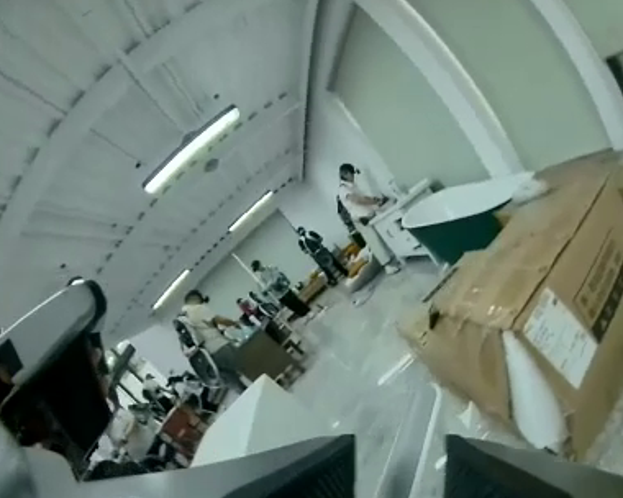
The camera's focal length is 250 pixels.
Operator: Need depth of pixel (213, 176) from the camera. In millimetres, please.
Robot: ~3976 mm
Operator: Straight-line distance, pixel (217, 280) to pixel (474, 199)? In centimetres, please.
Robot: ~546.7 cm
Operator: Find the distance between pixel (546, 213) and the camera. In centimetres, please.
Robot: ~43.4 cm
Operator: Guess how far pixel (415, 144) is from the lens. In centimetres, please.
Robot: ~249.9 cm
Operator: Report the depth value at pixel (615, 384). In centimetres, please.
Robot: ~21.0 cm
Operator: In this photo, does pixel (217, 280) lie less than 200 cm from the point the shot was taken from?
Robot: no
